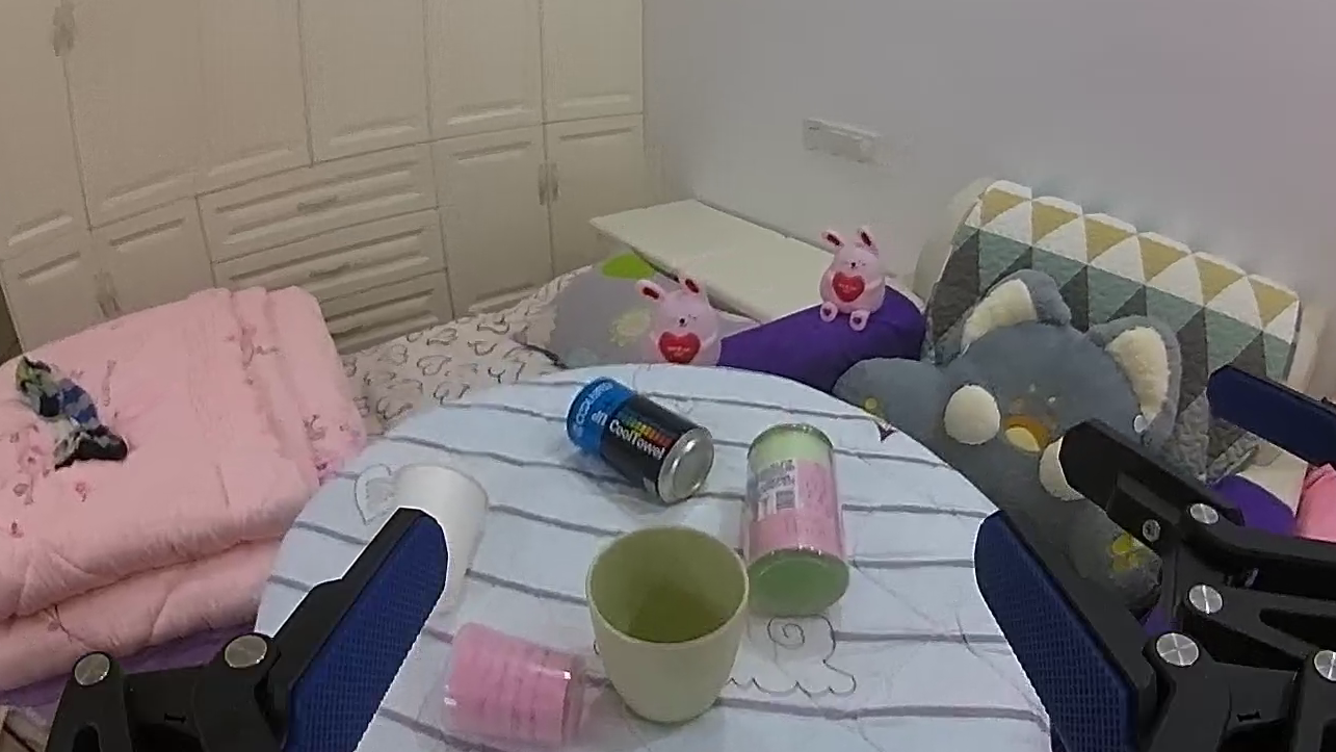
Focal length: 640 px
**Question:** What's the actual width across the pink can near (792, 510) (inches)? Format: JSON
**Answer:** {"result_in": 2.4}

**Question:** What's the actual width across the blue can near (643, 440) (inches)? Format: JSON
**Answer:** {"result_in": 2.4}

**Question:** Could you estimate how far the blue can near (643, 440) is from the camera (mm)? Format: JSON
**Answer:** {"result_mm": 475}

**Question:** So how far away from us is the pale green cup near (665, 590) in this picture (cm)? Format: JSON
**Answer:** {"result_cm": 33.9}

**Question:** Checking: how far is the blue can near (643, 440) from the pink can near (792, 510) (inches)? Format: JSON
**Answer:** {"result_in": 5.3}

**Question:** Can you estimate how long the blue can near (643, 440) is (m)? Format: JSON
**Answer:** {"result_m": 0.124}

